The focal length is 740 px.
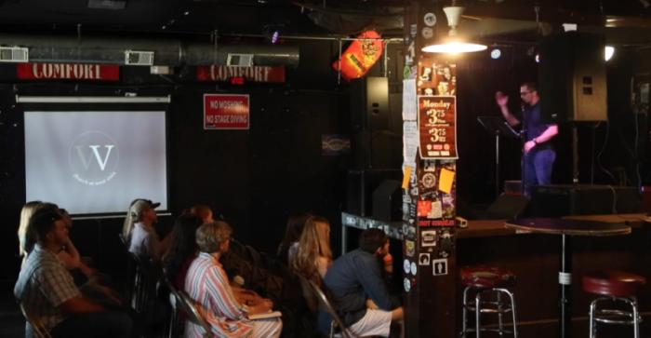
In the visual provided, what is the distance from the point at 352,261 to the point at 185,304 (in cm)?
110

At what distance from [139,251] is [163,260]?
0.92 m

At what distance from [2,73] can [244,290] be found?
4587 millimetres

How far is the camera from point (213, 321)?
4.44 metres

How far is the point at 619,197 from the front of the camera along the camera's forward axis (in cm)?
581

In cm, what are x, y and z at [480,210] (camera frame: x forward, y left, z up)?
(931, -194, -53)

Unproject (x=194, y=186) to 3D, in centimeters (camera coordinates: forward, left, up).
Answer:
(869, 153, -21)

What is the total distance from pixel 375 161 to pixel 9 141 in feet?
13.8

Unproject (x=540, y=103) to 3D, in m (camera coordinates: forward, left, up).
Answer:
(5.84, -1.69, 0.51)

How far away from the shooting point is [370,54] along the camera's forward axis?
8.77m

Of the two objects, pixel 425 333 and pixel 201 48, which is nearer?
pixel 425 333

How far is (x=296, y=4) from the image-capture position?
17.9 ft

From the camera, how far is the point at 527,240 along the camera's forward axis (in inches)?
217

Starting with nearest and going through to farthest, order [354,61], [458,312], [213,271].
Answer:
[213,271] → [458,312] → [354,61]

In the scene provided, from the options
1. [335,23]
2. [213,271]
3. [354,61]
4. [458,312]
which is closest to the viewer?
[213,271]

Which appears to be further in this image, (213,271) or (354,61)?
(354,61)

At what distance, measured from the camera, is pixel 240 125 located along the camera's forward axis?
882cm

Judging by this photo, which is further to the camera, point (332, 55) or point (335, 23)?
point (332, 55)

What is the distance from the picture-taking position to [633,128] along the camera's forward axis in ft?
30.6

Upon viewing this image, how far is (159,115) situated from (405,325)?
4.51 m

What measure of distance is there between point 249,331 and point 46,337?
1.18 meters

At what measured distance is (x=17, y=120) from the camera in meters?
8.03

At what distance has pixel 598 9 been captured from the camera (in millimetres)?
5793
